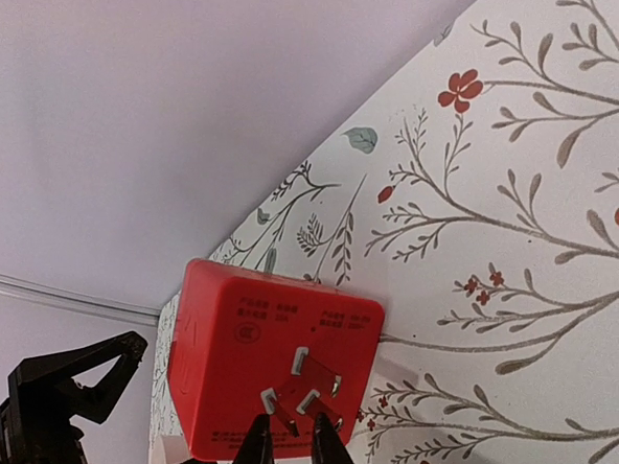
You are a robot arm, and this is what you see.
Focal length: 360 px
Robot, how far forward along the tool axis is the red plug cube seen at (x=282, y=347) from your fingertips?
2.0 centimetres ahead.

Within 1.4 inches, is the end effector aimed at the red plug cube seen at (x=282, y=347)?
Yes

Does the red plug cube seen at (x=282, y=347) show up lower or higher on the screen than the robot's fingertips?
In the image, the red plug cube seen at (x=282, y=347) appears higher than the robot's fingertips.

